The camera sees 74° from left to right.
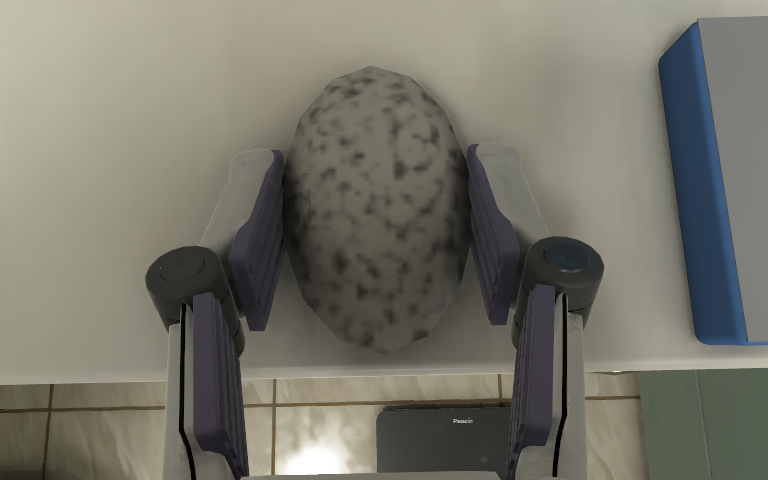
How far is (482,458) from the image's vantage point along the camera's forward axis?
2.854 feet

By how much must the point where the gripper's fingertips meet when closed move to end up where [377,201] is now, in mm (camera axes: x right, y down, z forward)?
(0, -2, -8)

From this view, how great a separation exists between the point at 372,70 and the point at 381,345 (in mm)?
76

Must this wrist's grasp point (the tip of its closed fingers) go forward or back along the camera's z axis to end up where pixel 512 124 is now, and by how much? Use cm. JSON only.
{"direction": "forward", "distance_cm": 2.5}

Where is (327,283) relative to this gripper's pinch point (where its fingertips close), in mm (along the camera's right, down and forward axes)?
(-12, 19, -9)

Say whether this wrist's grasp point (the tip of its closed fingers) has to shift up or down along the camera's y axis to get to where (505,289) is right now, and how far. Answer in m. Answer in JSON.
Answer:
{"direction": "down", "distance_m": 0.019}

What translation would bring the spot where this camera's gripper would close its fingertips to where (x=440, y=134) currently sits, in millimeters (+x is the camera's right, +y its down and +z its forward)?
(17, -20, 0)

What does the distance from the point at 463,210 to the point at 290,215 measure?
0.045 meters

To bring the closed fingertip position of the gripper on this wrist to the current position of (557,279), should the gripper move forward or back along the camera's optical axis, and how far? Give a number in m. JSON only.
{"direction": "back", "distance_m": 0.040}

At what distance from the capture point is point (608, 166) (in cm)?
15.8

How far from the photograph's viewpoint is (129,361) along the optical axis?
5.86 inches

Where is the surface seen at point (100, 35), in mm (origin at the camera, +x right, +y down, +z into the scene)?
(-94, -68, 169)

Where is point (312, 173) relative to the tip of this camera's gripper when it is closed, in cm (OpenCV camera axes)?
(-1.6, -0.9, -0.6)

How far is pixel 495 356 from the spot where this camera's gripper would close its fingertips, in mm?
55

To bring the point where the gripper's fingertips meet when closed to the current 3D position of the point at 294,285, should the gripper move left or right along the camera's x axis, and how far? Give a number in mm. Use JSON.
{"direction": "left", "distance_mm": 25}

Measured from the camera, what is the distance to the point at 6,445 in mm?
910

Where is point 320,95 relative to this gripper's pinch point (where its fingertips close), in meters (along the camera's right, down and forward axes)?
(-0.016, -0.033, 0.007)

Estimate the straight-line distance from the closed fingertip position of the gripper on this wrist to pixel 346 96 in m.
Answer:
0.032

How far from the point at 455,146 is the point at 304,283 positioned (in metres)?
0.055

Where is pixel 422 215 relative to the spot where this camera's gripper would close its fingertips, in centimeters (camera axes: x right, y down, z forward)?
(1.2, 0.2, -0.8)
